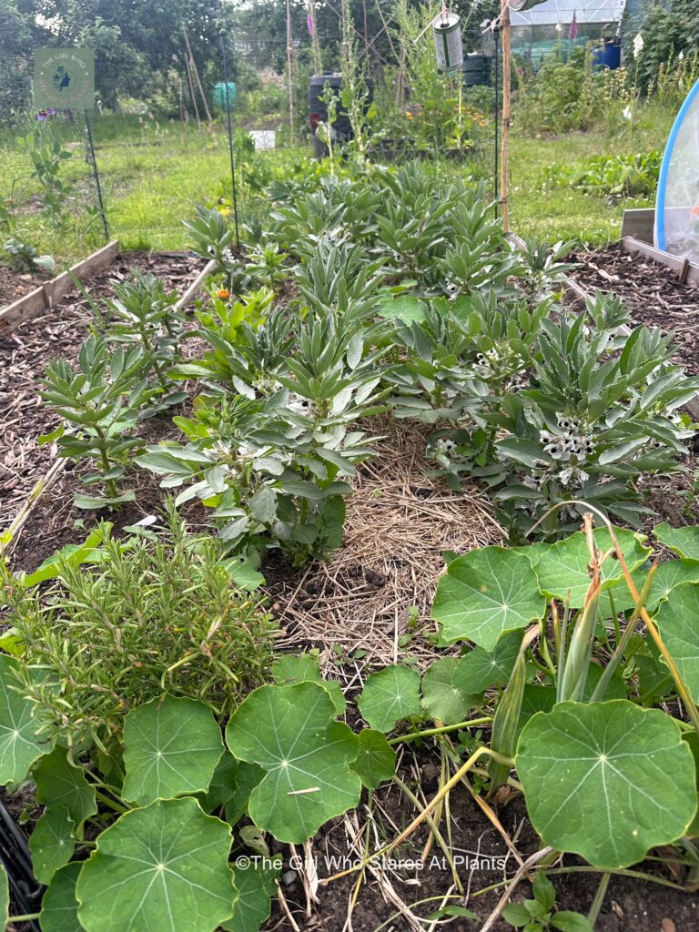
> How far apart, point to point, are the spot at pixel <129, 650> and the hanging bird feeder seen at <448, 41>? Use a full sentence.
The distance separating the spot at pixel <129, 650> and the hanging bird feeder seen at <448, 41> is roughly 308cm.
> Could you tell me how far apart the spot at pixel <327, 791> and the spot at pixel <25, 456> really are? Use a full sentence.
Measured point to point, the spot at pixel <327, 791> and the spot at pixel <25, 456> are 149cm apart.
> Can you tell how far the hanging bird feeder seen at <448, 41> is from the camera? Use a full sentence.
The camera is separated from the hanging bird feeder seen at <448, 41> by 368cm.
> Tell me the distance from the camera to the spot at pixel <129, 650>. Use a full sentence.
The estimated depth of the spot at pixel <129, 650> from the camera is 136cm.
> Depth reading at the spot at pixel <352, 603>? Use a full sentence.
Judging by eye, the spot at pixel <352, 603> is 180cm from the camera.
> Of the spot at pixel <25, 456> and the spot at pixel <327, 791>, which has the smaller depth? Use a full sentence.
Between the spot at pixel <25, 456> and the spot at pixel <327, 791>, the lens is nearest to the spot at pixel <327, 791>.
